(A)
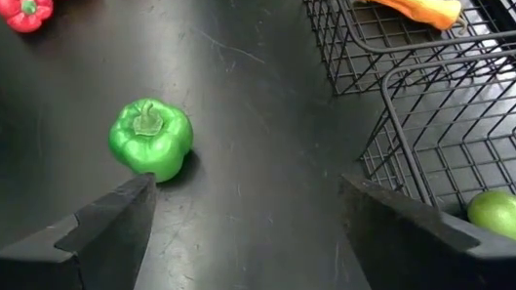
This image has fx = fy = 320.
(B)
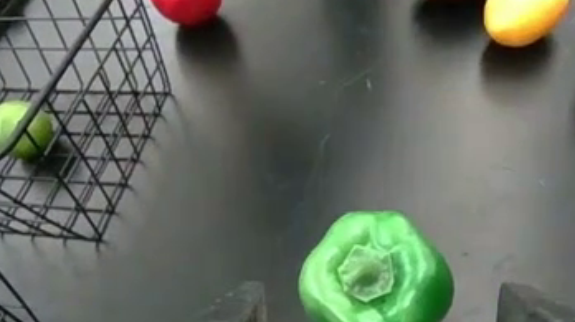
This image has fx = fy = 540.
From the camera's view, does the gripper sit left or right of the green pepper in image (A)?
right
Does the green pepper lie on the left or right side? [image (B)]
right
